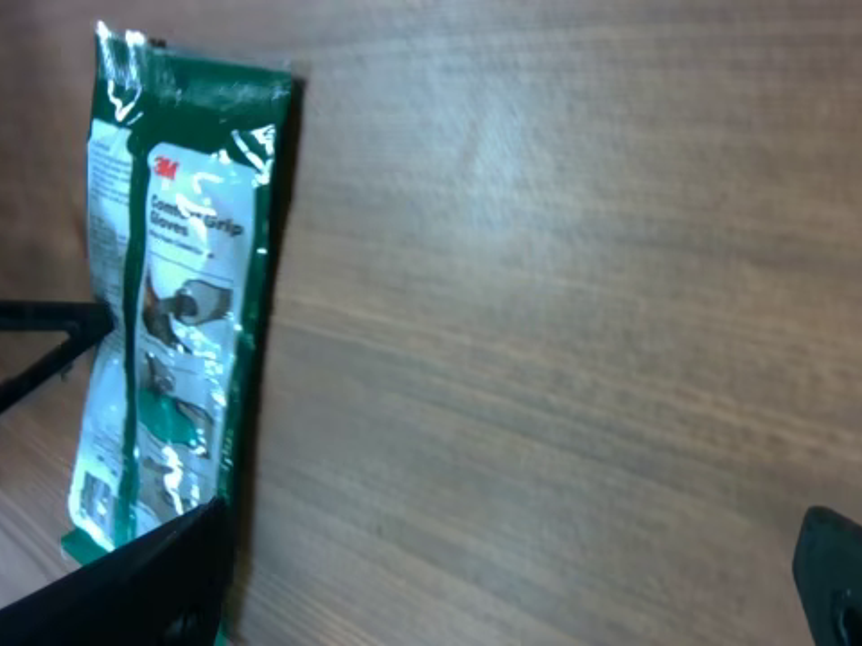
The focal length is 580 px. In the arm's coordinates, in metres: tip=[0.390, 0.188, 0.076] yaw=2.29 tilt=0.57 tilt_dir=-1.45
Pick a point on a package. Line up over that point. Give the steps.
Package: at (187, 117)
Going straight down, the gripper lands at: (655, 407)
Error right in the image ≈ -0.210 m
Error up in the image ≈ 0.104 m
Image right, in the arm's axes = (cos(yaw), sin(yaw)) = (cos(2.29), sin(2.29)) = (-0.659, 0.752)
Image up, in the arm's axes = (-sin(yaw), cos(yaw)) = (-0.752, -0.659)
Move = error right × image right + error up × image up = -0.210 × (-0.659, 0.752) + 0.104 × (-0.752, -0.659) = (0.060, -0.226) m
New position = tip + move = (0.390, 0.188) + (0.060, -0.226) = (0.450, -0.038) m
Distance to move = √(0.060² + (-0.226)²) = 0.234 m
Lined up before moving (within 0.02 m)? 0.234 ≥ 0.02, so no
